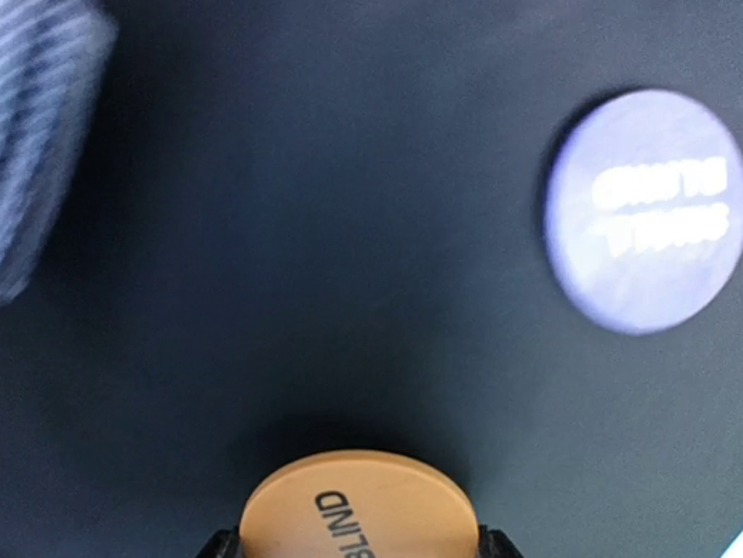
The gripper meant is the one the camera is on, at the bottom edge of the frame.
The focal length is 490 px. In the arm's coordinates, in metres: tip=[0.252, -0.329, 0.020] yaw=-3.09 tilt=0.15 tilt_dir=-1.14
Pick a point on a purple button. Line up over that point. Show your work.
Purple button: pixel (649, 180)
Where the gripper would land: (359, 554)
Gap right in the image ≈ 0.054 m
Gap up in the image ≈ 0.077 m
Image right, in the arm's axes = (cos(yaw), sin(yaw)) = (cos(-3.09), sin(-3.09)) = (-0.999, -0.052)
Image up, in the arm's axes = (-sin(yaw), cos(yaw)) = (0.052, -0.999)
Move = gap right · image right + gap up · image up = 0.054 · (-0.999, -0.052) + 0.077 · (0.052, -0.999) = (-0.050, -0.080) m
New position = tip + move = (0.252, -0.329) + (-0.050, -0.080) = (0.202, -0.409) m
Distance to move = √((-0.050)² + (-0.080)²) = 0.094 m
Lined up before moving (within 0.02 m)? 0.094 ≥ 0.02, so no
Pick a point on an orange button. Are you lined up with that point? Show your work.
Orange button: pixel (357, 535)
Where the gripper would land: (359, 554)
Gap right in the image ≈ 0.000 m
Gap up in the image ≈ 0.011 m
Image right, in the arm's axes = (cos(yaw), sin(yaw)) = (cos(-3.09), sin(-3.09)) = (-0.999, -0.052)
Image up, in the arm's axes = (-sin(yaw), cos(yaw)) = (0.052, -0.999)
Move = gap right · image right + gap up · image up = 0.000 · (-0.999, -0.052) + 0.011 · (0.052, -0.999) = (0.001, -0.011) m
New position = tip + move = (0.252, -0.329) + (0.001, -0.011) = (0.253, -0.340) m
Distance to move = √(0.001² + (-0.011)²) = 0.011 m
Lined up (within 0.02 m)? 0.011 < 0.02, so yes
